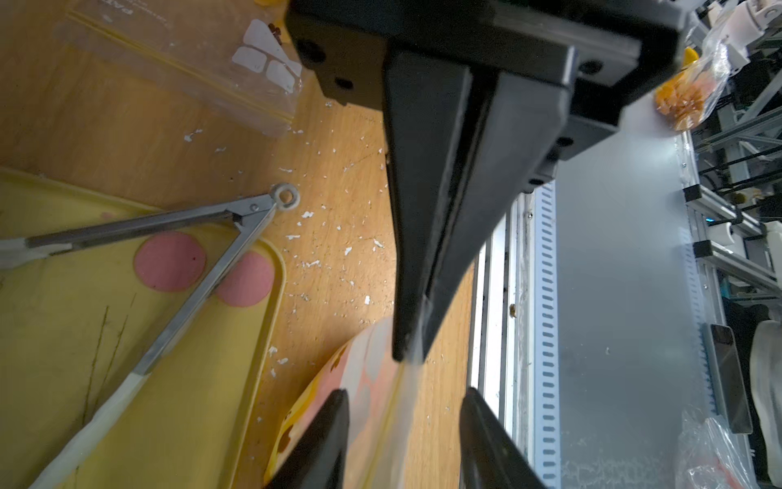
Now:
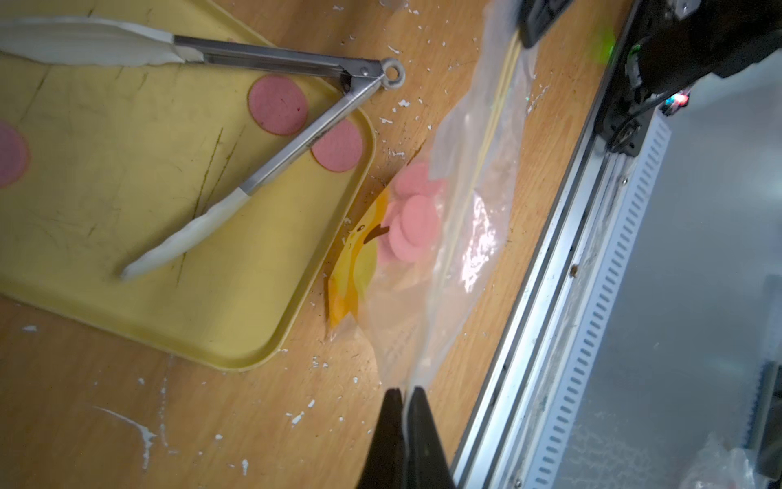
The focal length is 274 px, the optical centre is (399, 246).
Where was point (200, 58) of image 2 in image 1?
[68, 247]
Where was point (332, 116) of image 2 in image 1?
[232, 256]
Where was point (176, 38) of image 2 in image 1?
[32, 240]
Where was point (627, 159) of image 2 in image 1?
[526, 196]
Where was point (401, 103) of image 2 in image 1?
[305, 215]
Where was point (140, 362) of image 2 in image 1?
out of view
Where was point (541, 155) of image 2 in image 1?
hidden
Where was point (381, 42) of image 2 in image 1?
[272, 166]
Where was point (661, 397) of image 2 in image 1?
[629, 398]
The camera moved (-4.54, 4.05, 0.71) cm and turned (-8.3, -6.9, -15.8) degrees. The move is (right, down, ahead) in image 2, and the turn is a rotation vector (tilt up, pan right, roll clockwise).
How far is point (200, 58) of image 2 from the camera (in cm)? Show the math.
Match in image 1: (68, 247)
Lens distortion: small, but non-square pixels can throw off triangulation
Depth by eye ≈ 19.1 cm
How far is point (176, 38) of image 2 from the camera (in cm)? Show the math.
Match in image 1: (32, 240)
Lens distortion: small, but non-square pixels can throw off triangulation
Depth by eye ≈ 17.9 cm
